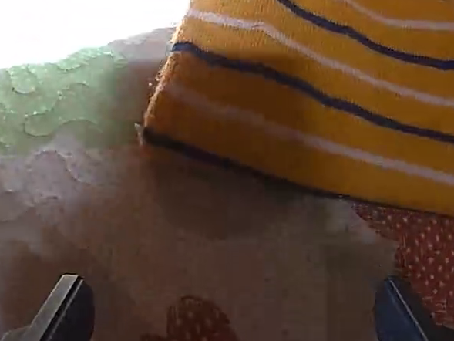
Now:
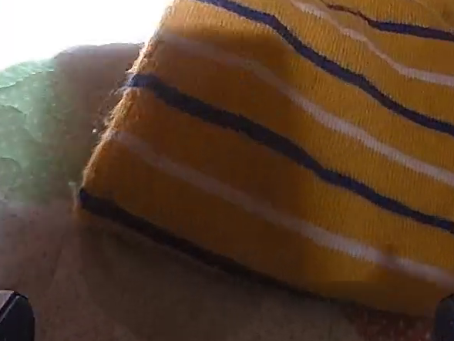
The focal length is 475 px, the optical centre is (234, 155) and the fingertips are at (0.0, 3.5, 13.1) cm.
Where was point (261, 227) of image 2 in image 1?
[285, 145]
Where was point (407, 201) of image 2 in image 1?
[399, 118]
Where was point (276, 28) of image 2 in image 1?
out of view
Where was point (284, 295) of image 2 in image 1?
[312, 196]
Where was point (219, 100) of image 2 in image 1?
[239, 54]
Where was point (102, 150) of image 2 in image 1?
[157, 98]
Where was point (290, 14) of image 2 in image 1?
out of view
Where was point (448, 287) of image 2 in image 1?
[443, 183]
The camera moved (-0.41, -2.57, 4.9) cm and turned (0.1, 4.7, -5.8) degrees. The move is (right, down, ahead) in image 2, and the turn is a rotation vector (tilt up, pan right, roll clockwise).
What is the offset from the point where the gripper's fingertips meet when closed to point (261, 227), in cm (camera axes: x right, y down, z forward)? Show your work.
Match in image 1: (285, 145)
Lens distortion: small
Corrected for the turn = (285, 145) rotated by (-0.1, -4.7, 5.8) degrees = (247, 149)
Shift in y = 149 - 227 = -78 px
Pixels from centre = 149 - 155 = -6 px
Depth = (focal length · move down - pixels from centre · move ahead) / shift = (475 · (-2.57) - (-6) · 4.9) / (-78) = (-1220.75 - (-29.4)) / (-78) = -1191.35 / (-78) = 15.3 cm
Right of the camera = (x - centre x) · depth / focal length = (261 - 234) · 15.3 / 475 = 0.9 cm
Down from the camera = (y - centre y) · depth / focal length = (227 - 155) · 15.3 / 475 = 2.3 cm
Offset = (right, down, depth) - fingertips = (0.9, 2.3, 15.3) - (0.0, 3.5, 13.1) = (0.9, -1.2, 2.2) cm
Would closing now pinch that exact spot? no
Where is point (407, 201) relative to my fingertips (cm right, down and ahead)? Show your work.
Match in image 1: (399, 118)
Lens distortion: small
Corrected for the turn = (399, 118) rotated by (-0.1, -4.7, 5.8) degrees = (359, 134)
Shift in y = 134 - 201 = -67 px
Pixels from centre = 134 - 155 = -21 px
Depth = (focal length · move down - pixels from centre · move ahead) / shift = (475 · (-2.57) - (-21) · 4.9) / (-67) = (-1220.75 - (-102.9)) / (-67) = -1117.85 / (-67) = 16.7 cm
Right of the camera ≈ 6.4 cm
Down from the camera ≈ 1.7 cm
Offset = (right, down, depth) - fingertips = (6.4, 1.7, 16.7) - (0.0, 3.5, 13.1) = (6.4, -1.8, 3.6) cm
Would closing now pinch that exact spot? no
